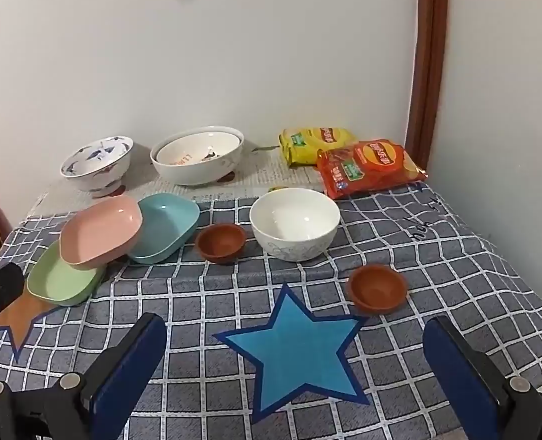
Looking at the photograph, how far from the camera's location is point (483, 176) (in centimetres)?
52.4

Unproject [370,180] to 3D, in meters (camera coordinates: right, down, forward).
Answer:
(0.171, -0.069, 0.511)

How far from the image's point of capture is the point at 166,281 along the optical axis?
0.375 metres

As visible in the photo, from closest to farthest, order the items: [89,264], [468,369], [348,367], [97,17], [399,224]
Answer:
[468,369] → [348,367] → [89,264] → [399,224] → [97,17]

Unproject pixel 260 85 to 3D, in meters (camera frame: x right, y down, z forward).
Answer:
(-0.028, -0.302, 0.647)

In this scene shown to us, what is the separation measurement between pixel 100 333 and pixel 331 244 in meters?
0.344

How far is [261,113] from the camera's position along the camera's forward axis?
2.246 feet

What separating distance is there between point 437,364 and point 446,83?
713 mm

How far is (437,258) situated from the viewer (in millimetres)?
398

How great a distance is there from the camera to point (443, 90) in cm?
60.1

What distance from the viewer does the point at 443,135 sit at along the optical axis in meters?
0.643

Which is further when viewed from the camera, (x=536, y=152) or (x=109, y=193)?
(x=109, y=193)

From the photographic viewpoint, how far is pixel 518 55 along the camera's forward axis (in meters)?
0.350

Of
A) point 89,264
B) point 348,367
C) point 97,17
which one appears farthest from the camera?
point 97,17

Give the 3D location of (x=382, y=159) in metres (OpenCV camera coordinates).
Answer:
(0.202, -0.113, 0.529)

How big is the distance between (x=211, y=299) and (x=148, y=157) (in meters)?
0.479

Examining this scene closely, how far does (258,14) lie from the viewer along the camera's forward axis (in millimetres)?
552

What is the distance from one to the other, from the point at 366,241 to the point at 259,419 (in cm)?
28.9

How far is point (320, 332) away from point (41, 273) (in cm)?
44.1

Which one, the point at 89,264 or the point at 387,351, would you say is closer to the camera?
the point at 387,351

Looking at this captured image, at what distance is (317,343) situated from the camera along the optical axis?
314 millimetres

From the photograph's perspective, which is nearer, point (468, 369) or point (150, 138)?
point (468, 369)

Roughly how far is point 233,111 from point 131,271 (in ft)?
1.417
